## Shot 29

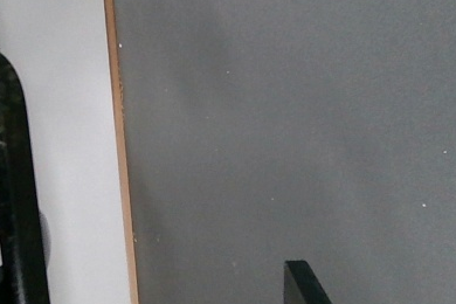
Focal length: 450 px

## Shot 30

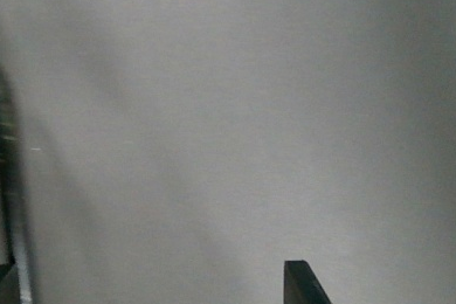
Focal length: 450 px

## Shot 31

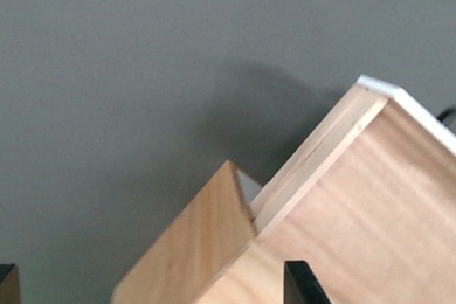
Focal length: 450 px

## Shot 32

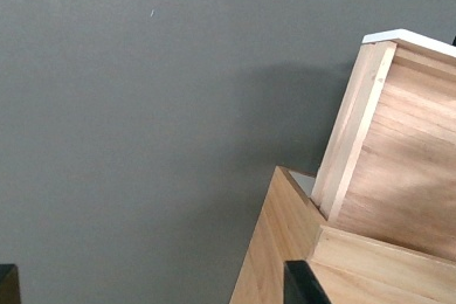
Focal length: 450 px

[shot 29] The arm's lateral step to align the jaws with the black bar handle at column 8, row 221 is 4.0 cm left.
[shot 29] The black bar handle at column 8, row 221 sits 13.1 cm from the camera.
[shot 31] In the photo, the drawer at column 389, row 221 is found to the right of the gripper.
